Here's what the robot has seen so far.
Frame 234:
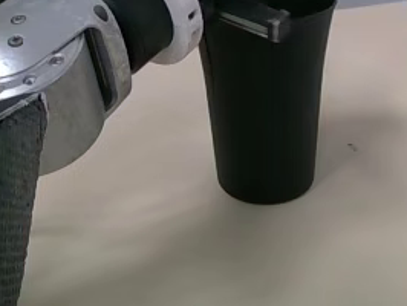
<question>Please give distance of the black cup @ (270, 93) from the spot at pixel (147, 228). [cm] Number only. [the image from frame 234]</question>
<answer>10.4</answer>
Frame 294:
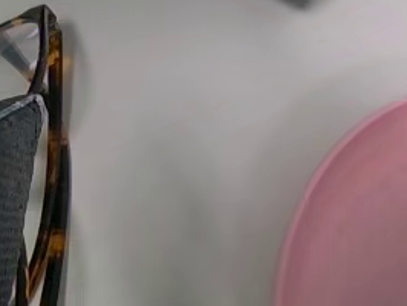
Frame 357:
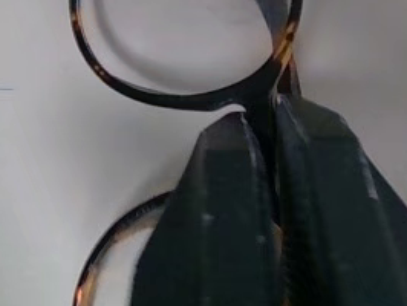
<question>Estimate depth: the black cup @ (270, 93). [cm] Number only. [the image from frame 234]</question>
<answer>30.7</answer>
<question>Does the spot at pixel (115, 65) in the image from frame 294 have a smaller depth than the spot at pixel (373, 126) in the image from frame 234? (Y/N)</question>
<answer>Y</answer>
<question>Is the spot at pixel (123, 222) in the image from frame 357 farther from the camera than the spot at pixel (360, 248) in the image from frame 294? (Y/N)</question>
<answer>N</answer>
